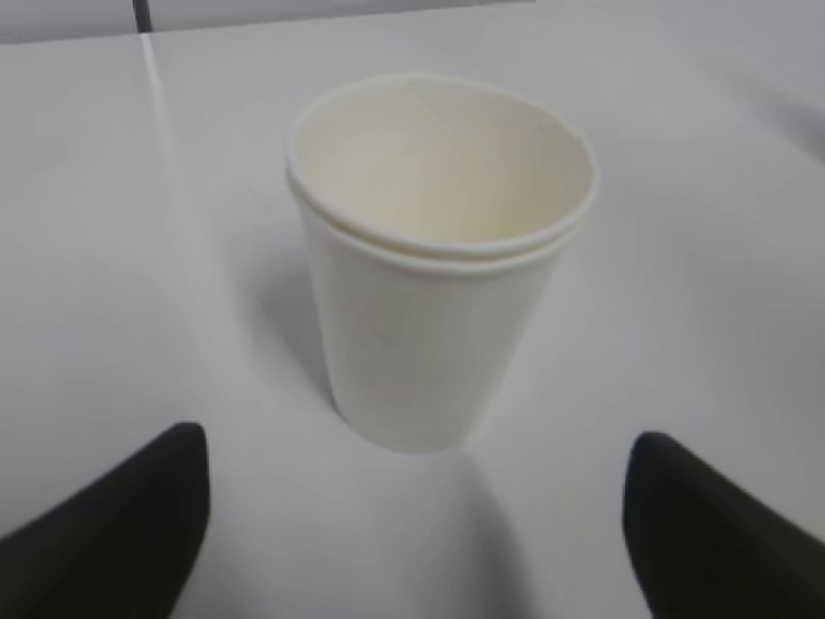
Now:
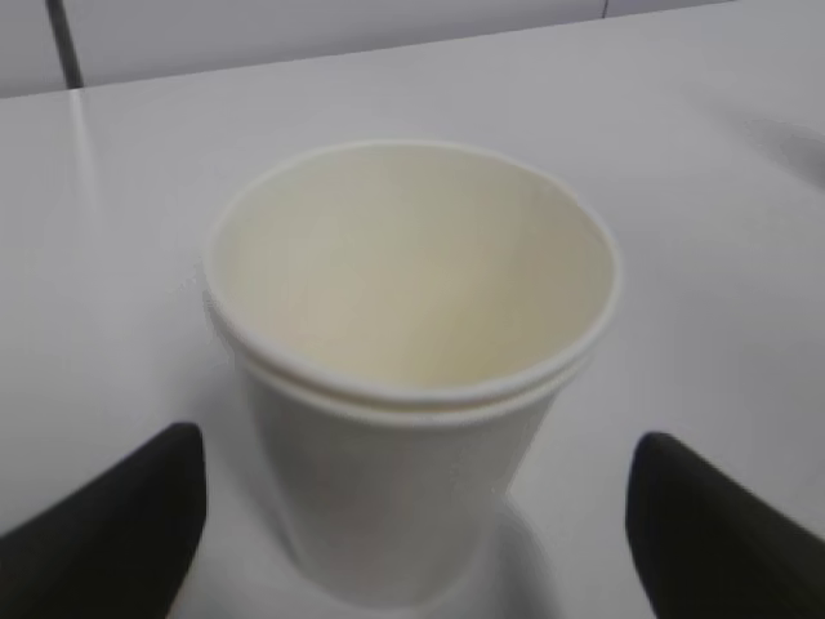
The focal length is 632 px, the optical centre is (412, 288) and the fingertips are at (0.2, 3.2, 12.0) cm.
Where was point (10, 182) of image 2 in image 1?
[94, 108]
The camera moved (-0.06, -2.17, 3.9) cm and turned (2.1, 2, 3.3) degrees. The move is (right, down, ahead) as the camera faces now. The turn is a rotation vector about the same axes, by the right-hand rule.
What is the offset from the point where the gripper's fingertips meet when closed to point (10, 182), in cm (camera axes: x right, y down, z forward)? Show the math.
In image 1: (94, 108)
Lens distortion: small
Corrected for the turn = (94, 108) rotated by (-2.1, -2, -3.3) degrees = (60, 149)
Parallax in x = 60 - 10 = 50 px
Pixels from centre = 60 - 412 = -352 px
Depth = (focal length × move right - pixels from centre × move ahead) / parallax = (632 × (-0.06) - (-352) × 3.9) / 50 = (-37.92 - (-1372.8)) / 50 = 1334.88 / 50 = 26.7 cm
Right of the camera ≈ -16.8 cm
Down from the camera ≈ -4.4 cm
From the fingertips = (right, down, depth) - fingertips = (-16.8, -4.4, 26.7) - (0.2, 3.2, 12.0) = (-17.0, -7.6, 14.7) cm
Would the fingertips close on that exact spot? no
